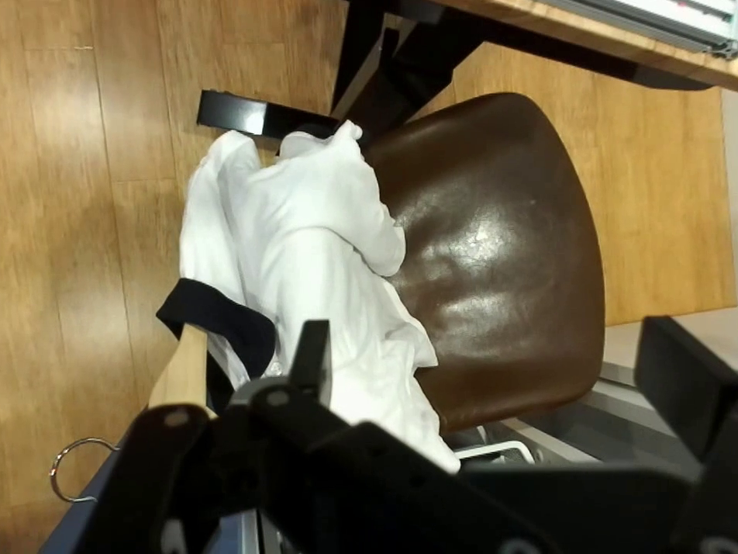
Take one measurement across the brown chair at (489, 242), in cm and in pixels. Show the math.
Actual span ≈ 54.8 cm
Endpoints: (450, 105), (538, 413)
Span in pixels = √((538 - 450)² + (413 - 105)²) = 320 px
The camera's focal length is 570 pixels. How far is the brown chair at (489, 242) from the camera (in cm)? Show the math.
Depth = focal length × actual span / span in pixels = 570 × 54.8 / 320 = 97.6 cm
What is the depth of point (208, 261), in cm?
51.4
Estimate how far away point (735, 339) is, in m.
1.35
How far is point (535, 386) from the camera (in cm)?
99.4
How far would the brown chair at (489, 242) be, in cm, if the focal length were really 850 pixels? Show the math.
Depth = focal length × actual span / span in pixels = 850 × 54.8 / 320 = 145.6 cm
